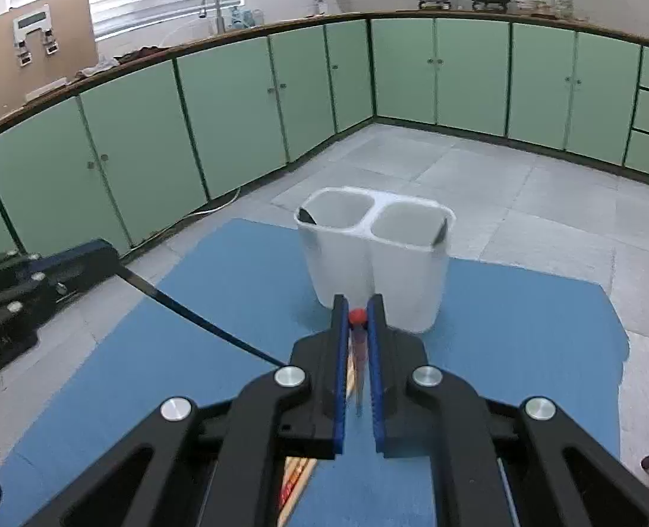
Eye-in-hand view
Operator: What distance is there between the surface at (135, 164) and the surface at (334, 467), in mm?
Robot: 1384 mm
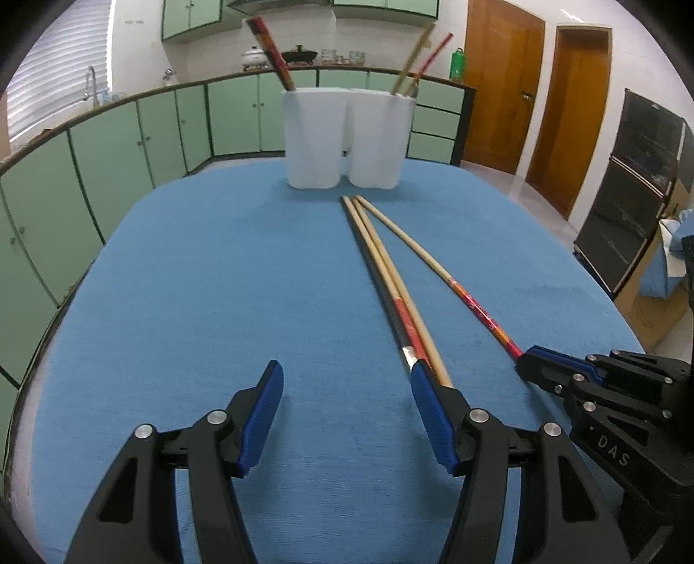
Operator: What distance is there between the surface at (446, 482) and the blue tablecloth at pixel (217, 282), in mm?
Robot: 197 mm
